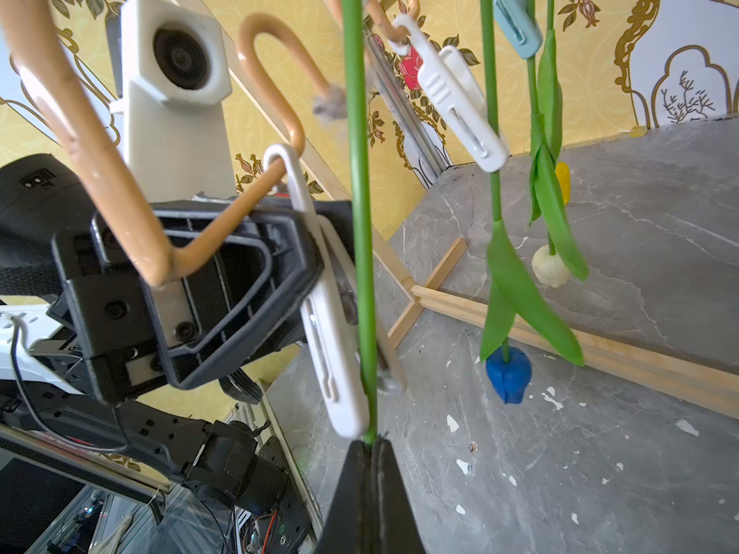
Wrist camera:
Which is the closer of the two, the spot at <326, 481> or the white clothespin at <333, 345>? the white clothespin at <333, 345>
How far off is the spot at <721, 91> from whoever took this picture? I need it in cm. approximately 43.9cm
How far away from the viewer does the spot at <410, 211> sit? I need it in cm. approximately 89.4cm
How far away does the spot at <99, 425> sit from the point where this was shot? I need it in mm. approximately 334mm
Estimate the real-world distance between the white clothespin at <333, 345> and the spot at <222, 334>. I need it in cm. approximately 4.2cm
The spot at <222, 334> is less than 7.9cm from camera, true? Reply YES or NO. NO
